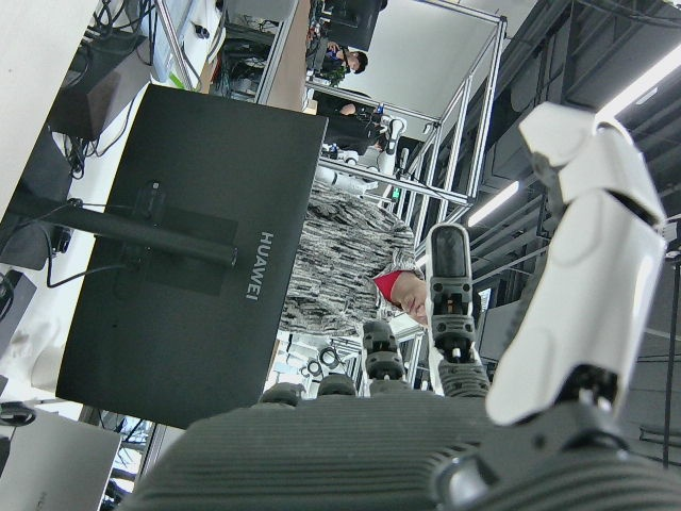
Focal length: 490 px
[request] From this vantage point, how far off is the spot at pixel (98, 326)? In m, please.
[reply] 0.767 metres.
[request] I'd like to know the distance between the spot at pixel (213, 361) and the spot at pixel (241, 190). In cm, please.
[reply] 27.1 centimetres.
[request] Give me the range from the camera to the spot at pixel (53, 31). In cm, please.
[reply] 59.0 centimetres.
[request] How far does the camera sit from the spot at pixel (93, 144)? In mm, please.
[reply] 896 millimetres.
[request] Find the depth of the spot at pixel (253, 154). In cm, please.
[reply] 80.2 centimetres.
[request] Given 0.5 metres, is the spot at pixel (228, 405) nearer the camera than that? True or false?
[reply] False.
